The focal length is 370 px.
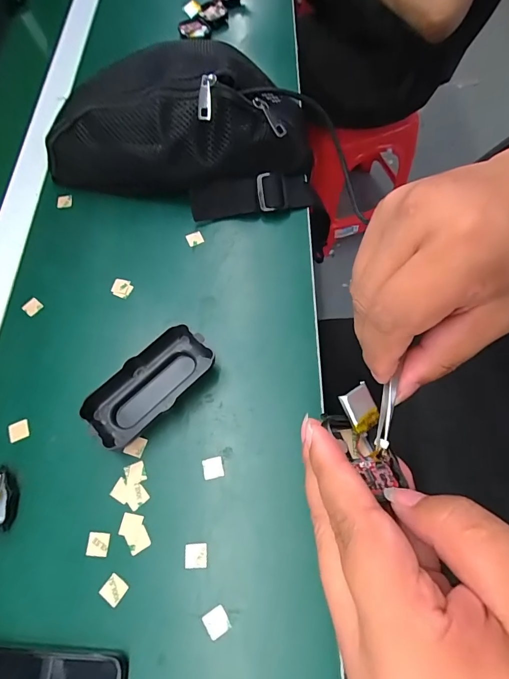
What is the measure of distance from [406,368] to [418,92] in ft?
2.940

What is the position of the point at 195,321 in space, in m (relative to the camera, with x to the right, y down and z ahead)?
(-0.056, -0.017, 0.351)

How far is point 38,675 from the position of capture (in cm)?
24.2

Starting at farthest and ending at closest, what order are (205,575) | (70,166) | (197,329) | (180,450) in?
(70,166)
(197,329)
(180,450)
(205,575)

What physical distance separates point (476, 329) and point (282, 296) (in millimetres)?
216

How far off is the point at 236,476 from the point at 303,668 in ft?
0.411

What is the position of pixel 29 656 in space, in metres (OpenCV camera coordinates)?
(-0.149, 0.210, 0.247)

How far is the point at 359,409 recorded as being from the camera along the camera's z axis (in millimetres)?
186

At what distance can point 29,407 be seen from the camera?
324 millimetres

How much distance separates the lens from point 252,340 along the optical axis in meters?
0.344

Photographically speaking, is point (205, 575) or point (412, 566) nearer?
point (412, 566)

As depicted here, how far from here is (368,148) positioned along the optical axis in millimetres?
944

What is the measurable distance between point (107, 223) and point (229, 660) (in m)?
0.398

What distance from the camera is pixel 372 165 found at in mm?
1317

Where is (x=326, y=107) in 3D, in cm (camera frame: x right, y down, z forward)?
(15.2, -48.8, 78.5)

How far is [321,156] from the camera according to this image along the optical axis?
0.943 m

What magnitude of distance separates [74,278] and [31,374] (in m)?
0.104

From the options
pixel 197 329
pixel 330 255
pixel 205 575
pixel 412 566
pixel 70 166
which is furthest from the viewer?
pixel 330 255

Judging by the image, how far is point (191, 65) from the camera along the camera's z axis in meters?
0.348

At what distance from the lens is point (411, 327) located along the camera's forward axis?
0.153 metres

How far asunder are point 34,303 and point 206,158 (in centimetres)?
22.0

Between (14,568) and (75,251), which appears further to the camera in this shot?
(75,251)

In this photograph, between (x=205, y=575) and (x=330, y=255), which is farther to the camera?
(x=330, y=255)
